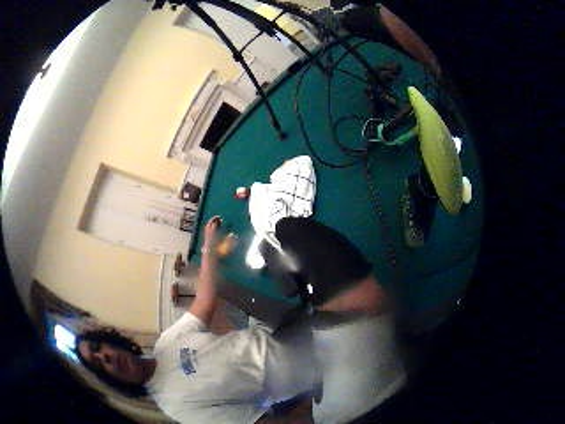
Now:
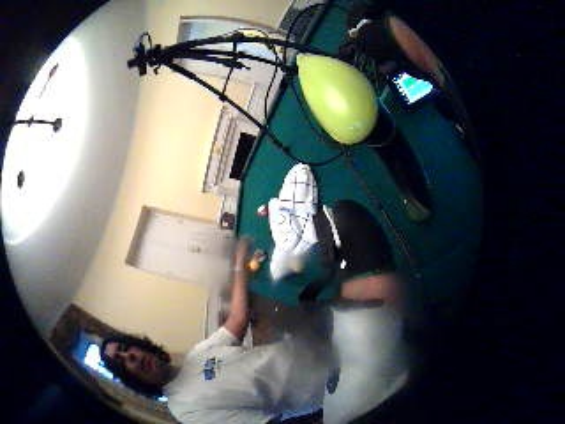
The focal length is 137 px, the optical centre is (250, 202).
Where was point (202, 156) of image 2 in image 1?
[175, 118]
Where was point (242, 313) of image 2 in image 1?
[211, 298]
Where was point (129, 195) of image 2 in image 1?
[89, 150]
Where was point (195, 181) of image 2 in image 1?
[162, 143]
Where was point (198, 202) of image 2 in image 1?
[161, 167]
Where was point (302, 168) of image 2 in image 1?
[306, 162]
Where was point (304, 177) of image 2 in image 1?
[308, 172]
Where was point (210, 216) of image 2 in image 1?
[172, 184]
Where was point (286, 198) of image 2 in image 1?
[286, 190]
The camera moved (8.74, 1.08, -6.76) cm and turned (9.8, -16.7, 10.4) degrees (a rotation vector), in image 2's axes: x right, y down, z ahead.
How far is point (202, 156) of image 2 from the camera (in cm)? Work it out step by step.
Match in image 1: (175, 118)
Lens distortion: too large to triangulate
Depth by eye ~ 275.7 cm
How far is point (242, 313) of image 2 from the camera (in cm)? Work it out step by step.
Match in image 1: (211, 298)
Lens distortion: too large to triangulate
Depth by eye ~ 52.6 cm
